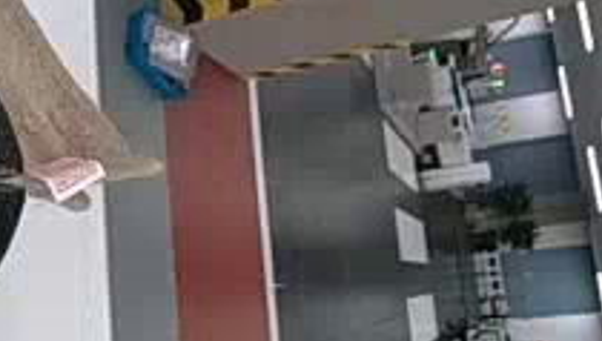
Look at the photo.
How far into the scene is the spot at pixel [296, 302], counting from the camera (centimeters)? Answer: 338.4 centimeters
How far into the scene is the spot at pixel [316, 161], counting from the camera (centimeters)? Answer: 413.9 centimeters
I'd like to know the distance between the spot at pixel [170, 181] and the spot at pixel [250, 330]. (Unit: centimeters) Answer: 89.5 centimeters
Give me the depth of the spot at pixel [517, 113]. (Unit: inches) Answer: 543.7 inches
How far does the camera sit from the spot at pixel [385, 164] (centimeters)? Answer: 642.6 centimeters
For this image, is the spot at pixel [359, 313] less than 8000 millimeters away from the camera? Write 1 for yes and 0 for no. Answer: 1
